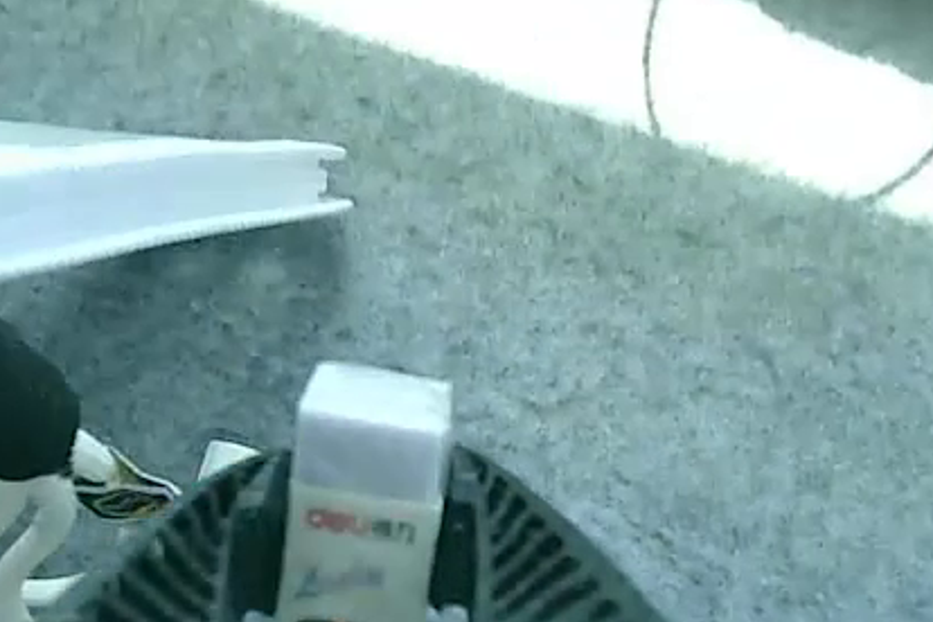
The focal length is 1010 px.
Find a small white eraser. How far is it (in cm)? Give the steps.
Location: (372, 429)
Edge pixels: (299, 420), (452, 446)
Span in pixels = √((452 − 299)² + (446 − 420)²) = 155 px
True span ≈ 1.8 cm
Distance from the camera = focal length × true span / span in pixels = 1010 × 1.8 / 155 = 11.7 cm
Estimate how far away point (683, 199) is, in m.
0.308
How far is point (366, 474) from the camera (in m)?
0.116
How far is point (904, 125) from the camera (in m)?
0.310
